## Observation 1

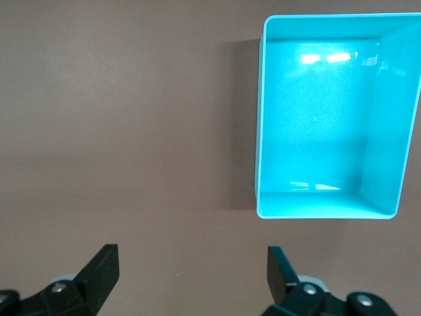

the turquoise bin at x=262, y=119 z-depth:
41 centimeters.
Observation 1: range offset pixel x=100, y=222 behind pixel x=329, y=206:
10 centimeters.
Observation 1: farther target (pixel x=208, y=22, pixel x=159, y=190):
Pixel x=159, y=190.
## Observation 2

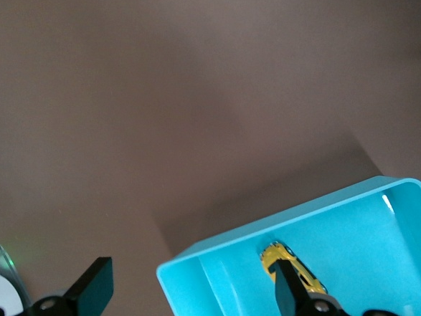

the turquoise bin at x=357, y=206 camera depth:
37 centimeters.
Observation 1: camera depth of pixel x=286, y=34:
44 centimeters.
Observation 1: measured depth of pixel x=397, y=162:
42 centimeters.
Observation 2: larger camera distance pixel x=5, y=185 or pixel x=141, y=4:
Pixel x=5, y=185.
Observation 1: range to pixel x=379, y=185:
46 centimeters.
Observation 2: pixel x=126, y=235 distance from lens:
50 centimeters.
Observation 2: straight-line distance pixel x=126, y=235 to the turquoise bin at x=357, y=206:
38 centimeters.
